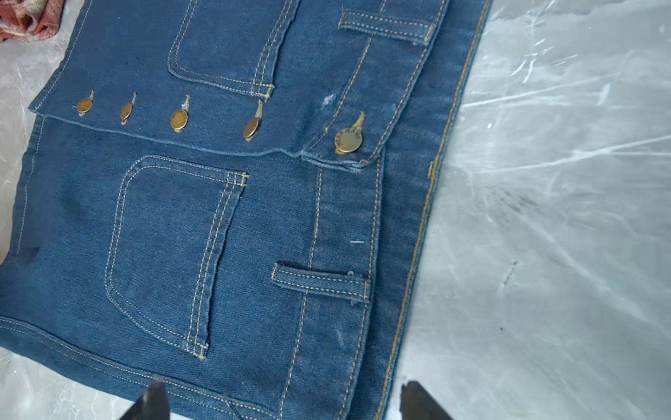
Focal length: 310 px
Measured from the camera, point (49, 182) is 28.9 cm away.
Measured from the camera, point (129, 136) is 26.0 cm away.
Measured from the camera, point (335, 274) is 18.5 cm away.
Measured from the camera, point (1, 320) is 25.3 cm away.
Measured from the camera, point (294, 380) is 18.0 cm away.
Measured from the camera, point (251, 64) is 23.7 cm away.
